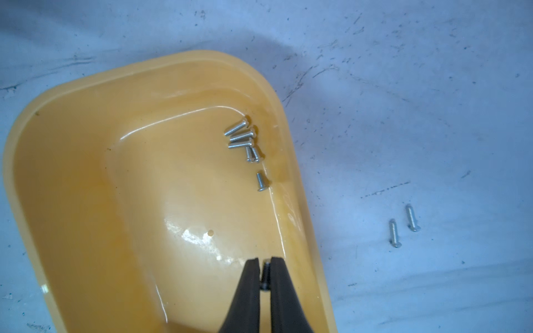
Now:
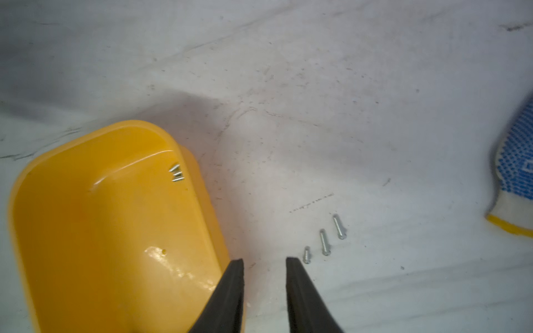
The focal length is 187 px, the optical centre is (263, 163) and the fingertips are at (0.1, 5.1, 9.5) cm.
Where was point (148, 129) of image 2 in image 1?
[233, 67]
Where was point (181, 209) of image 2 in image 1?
[236, 184]
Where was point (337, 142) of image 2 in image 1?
[424, 123]
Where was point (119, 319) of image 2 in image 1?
[152, 308]
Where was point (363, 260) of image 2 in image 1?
[428, 253]
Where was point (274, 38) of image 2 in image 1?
out of view
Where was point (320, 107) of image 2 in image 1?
[413, 78]
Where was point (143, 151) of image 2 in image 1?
[192, 102]
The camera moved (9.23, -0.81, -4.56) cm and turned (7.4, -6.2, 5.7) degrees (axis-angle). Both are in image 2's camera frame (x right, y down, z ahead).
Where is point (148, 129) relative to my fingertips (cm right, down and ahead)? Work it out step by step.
In image 1: (233, 67)
Lens distortion: small
With the camera's turn undone = (233, 67) rotated by (-7.4, 6.2, -5.7) degrees = (247, 99)
Disparity in x = 247 − 148 = 99 px
Pixels from centre = 247 − 263 = -16 px
Depth = (focal length × move right − pixels from centre × move ahead) ÷ disparity = (187 × 9.23 − (-16) × (-4.56)) ÷ 99 = (1726.01 − 72.96) ÷ 99 = 1653.05 ÷ 99 = 16.7 cm
Right of the camera ≈ -10.2 cm
Down from the camera ≈ -2.9 cm
Offset = (right, down, depth) − fingertips = (-10.2, -2.9, 16.7) − (0.1, 5.1, 9.5) = (-10.3, -8.0, 7.2) cm
Between the fingers? no
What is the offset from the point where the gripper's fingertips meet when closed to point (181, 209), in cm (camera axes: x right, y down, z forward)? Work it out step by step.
In image 1: (236, 184)
Lens distortion: small
With the camera's turn undone = (236, 184) rotated by (-7.4, 6.2, -5.7) degrees = (259, 210)
Disparity in x = 259 − 181 = 78 px
Pixels from centre = 259 − 263 = -4 px
Depth = (focal length × move right − pixels from centre × move ahead) ÷ disparity = (187 × 9.23 − (-4) × (-4.56)) ÷ 78 = (1726.01 − 18.24) ÷ 78 = 1707.77 ÷ 78 = 21.9 cm
Right of the camera ≈ -9.5 cm
Down from the camera ≈ 5.0 cm
Offset = (right, down, depth) − fingertips = (-9.5, 5.0, 21.9) − (0.1, 5.1, 9.5) = (-9.6, -0.1, 12.4) cm
Between the fingers? no
